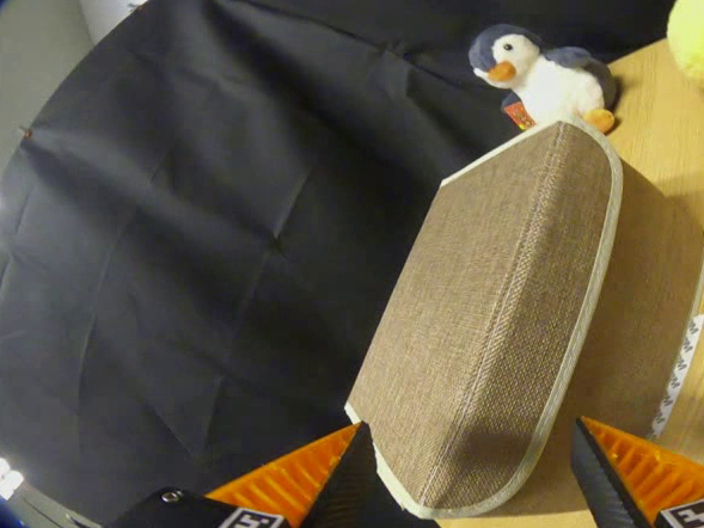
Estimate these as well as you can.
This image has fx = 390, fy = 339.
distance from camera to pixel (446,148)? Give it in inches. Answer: The depth is 38.9 inches.
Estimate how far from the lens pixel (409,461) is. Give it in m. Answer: 0.192 meters from the camera.
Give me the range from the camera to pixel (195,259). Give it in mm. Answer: About 963 millimeters.
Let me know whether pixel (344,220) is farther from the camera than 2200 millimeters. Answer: No
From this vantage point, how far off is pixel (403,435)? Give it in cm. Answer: The camera is 21.6 centimeters from pixel (403,435).
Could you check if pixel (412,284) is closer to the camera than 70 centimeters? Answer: Yes
